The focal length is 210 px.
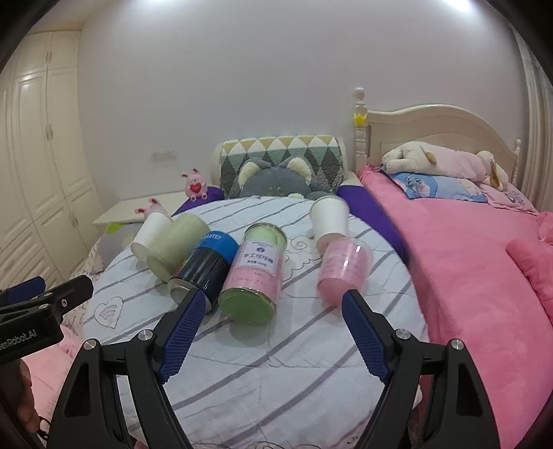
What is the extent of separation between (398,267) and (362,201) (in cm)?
58.2

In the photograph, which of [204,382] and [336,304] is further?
[336,304]

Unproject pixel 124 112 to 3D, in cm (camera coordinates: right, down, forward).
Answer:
(-109.8, -92.0, 108.7)

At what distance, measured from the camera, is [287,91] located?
992mm

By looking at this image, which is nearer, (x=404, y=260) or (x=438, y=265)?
(x=438, y=265)

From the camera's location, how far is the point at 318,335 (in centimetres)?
21.0

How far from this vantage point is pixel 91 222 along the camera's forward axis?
1434 millimetres

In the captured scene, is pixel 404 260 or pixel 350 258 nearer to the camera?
pixel 350 258

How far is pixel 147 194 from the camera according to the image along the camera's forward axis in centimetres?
147.6

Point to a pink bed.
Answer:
(484, 263)

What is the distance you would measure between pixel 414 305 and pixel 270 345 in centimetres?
19.3

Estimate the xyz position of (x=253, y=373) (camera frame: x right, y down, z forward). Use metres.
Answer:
(-0.019, 0.135, 0.179)

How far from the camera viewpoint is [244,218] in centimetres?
45.3

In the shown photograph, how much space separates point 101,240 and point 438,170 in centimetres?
200.8

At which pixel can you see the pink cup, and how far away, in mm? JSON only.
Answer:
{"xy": [342, 271], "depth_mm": 222}

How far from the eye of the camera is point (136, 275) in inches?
12.42

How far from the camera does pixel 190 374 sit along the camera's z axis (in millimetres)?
176

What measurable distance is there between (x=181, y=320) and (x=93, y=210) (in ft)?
7.072

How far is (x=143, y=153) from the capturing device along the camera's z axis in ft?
4.193
